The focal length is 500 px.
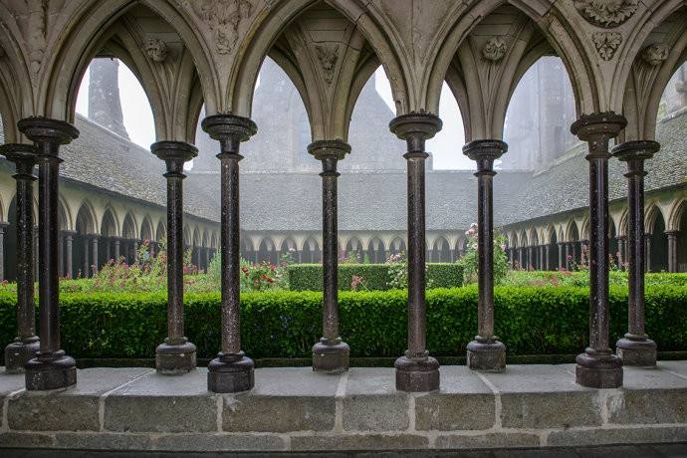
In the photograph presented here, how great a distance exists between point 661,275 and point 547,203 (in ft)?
39.9

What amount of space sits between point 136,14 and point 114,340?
11.2ft

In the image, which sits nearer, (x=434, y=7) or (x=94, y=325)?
(x=434, y=7)

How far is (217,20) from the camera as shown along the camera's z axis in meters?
4.25

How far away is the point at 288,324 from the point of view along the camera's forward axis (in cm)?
545

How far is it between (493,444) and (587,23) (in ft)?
11.8

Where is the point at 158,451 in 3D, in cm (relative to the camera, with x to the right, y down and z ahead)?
(-143, 172, 386)

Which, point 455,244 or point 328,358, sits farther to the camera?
point 455,244

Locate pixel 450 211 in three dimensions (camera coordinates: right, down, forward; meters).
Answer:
(5.78, -0.94, 26.98)

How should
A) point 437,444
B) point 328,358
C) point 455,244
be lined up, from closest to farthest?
point 437,444, point 328,358, point 455,244

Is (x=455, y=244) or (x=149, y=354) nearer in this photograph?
(x=149, y=354)

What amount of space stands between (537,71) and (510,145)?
24.9 ft

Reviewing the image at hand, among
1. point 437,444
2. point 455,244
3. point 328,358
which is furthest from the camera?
point 455,244

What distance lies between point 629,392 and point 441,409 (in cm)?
152

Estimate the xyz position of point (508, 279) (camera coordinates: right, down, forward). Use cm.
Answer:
(354, 108, 1073)

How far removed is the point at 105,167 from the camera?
56.1 feet

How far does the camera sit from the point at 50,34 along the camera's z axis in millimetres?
4250

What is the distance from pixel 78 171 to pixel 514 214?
1965 cm

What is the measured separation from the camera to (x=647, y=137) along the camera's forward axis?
5.04 meters

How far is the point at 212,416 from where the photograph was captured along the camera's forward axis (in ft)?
12.8

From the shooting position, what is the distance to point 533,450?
3838mm

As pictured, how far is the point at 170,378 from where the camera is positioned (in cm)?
451

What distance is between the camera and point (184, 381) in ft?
14.4
